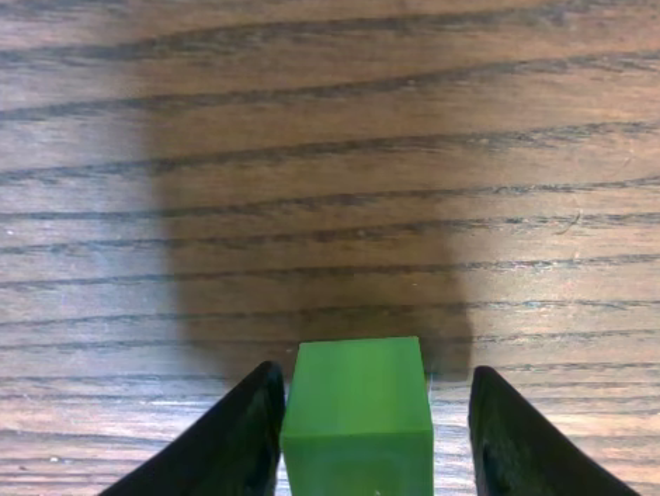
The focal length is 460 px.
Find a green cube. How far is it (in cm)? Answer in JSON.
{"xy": [355, 440], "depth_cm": 7.5}
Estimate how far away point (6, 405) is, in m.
0.11
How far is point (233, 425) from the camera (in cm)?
7.1
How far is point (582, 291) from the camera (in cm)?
10.2
